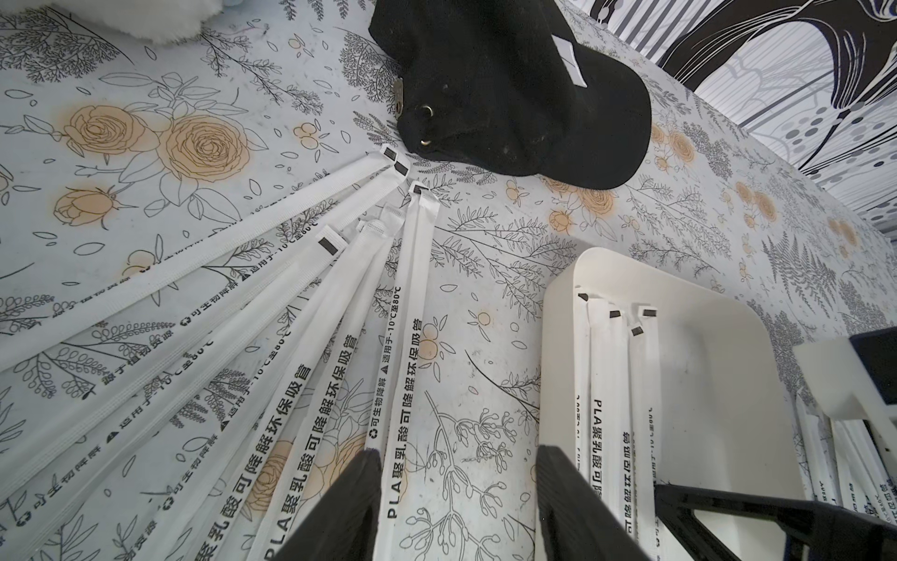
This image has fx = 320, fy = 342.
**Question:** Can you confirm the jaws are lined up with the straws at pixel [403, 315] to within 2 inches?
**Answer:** Yes.

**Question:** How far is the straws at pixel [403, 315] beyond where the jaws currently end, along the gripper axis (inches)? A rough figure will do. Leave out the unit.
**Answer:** 3

